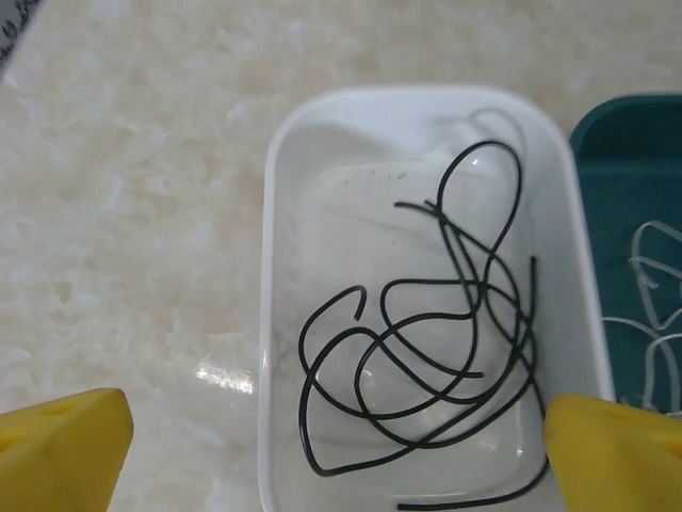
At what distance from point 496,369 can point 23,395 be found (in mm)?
286

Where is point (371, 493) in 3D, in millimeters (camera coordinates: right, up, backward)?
(22, -135, -241)

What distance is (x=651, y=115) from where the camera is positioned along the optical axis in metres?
0.247

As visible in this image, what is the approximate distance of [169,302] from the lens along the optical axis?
266 mm

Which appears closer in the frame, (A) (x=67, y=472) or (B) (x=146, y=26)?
(A) (x=67, y=472)

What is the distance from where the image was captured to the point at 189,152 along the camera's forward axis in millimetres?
292

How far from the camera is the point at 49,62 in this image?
306mm

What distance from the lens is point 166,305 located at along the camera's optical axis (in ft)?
0.870

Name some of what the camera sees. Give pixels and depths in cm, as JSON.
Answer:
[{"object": "glossy white tub", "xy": [279, 267], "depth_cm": 22.4}]

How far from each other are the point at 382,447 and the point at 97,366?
0.588 feet

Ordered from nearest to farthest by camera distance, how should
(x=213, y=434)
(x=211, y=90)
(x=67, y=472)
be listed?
(x=67, y=472), (x=213, y=434), (x=211, y=90)

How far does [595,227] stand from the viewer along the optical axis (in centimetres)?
28.3

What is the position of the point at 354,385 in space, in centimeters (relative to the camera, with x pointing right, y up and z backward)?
(1.2, -7.6, -25.2)

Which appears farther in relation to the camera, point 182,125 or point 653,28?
point 653,28

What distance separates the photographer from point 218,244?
276mm

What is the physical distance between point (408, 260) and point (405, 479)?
13.1 cm

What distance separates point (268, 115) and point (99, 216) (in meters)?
0.134

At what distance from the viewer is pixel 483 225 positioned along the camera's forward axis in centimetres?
27.7
